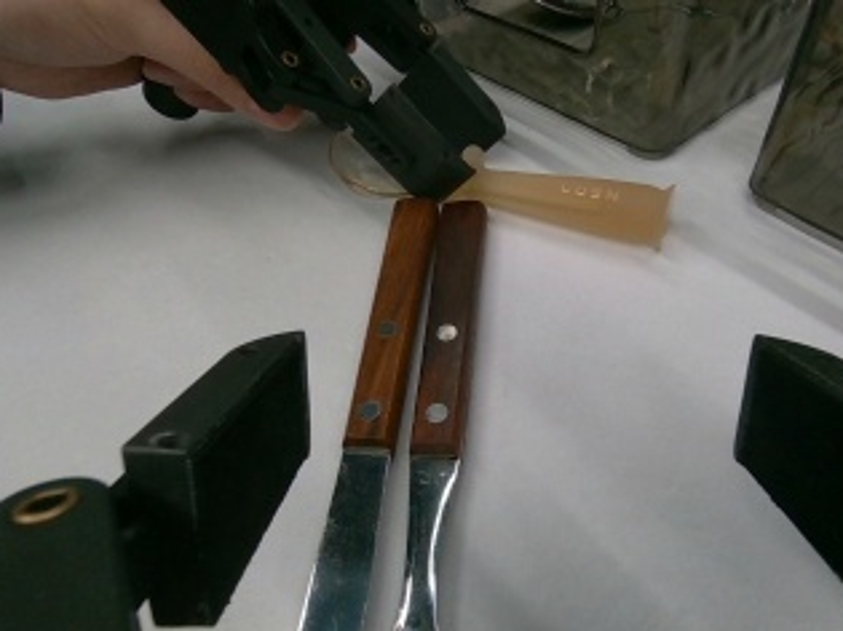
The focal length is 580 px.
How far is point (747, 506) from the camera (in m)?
0.137
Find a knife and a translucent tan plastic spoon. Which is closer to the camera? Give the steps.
Knife: pixel (354, 509), depth ≈ 13.9 cm
Translucent tan plastic spoon: pixel (606, 207), depth ≈ 19.8 cm
Compare the depths: 13.9 < 19.8
Closer: knife
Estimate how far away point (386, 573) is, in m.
0.134
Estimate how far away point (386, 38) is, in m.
0.222
